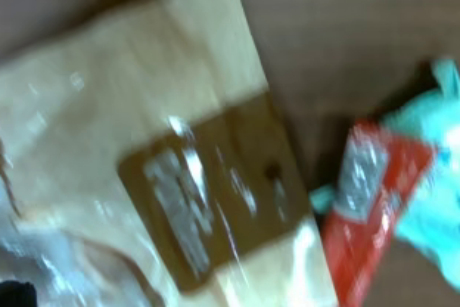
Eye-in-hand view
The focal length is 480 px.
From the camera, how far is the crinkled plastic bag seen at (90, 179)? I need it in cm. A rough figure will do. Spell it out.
Seventeen centimetres
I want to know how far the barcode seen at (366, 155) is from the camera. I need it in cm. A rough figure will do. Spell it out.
Eighteen centimetres
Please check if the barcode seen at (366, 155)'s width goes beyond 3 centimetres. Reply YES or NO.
NO
